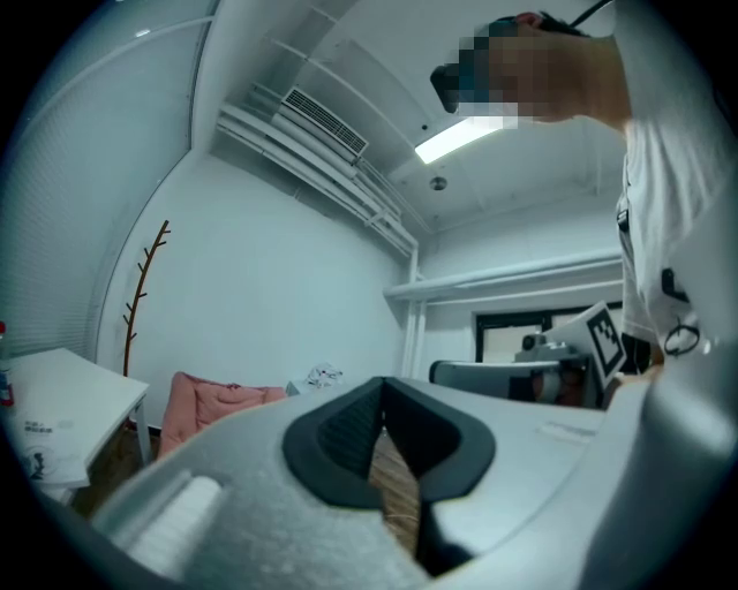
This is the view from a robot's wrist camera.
distance camera the point at (360, 322)
Give it in centimetres. Format: JSON
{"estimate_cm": 223}
What's the straight distance from the point at (294, 228) over to the point at (360, 322)? Give it in centimetres. Format: JSON
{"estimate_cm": 137}
Work out how far the point at (495, 288) is from the camera's viewpoint. Give it in centimetres. Format: JSON
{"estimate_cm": 188}
